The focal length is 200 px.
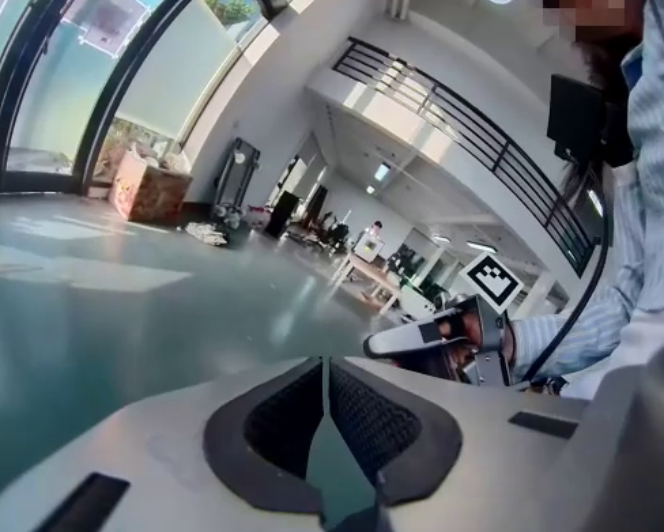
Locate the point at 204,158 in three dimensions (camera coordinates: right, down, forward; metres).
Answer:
(-1.451, -1.221, 1.941)

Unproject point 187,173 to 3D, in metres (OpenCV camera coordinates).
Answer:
(-1.430, -0.906, 1.658)

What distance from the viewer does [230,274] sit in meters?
1.704

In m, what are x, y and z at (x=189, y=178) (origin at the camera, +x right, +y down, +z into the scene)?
(-1.442, -0.876, 1.727)

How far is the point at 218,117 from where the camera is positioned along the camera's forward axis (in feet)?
5.608

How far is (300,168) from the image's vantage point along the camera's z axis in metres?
5.341

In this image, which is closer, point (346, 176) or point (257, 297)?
point (257, 297)

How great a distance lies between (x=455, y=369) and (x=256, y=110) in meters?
3.045

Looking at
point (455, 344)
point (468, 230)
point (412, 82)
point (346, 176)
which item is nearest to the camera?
point (455, 344)

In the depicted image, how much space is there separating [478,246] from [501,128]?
2928 millimetres

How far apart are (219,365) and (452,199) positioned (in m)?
4.662

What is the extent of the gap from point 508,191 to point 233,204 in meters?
4.303

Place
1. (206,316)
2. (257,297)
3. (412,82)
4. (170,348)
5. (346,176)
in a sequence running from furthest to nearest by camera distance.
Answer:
1. (346,176)
2. (412,82)
3. (257,297)
4. (206,316)
5. (170,348)

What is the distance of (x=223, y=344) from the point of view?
1029mm

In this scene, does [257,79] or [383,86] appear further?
[383,86]

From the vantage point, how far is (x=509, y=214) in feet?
8.632

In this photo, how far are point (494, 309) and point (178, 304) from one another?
1395 mm

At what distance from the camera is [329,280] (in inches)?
131.49

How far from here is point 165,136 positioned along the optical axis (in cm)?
156.9

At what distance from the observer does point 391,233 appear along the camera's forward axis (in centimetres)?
673.5

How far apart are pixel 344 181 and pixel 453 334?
7027 millimetres

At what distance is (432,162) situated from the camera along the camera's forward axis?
2724 millimetres
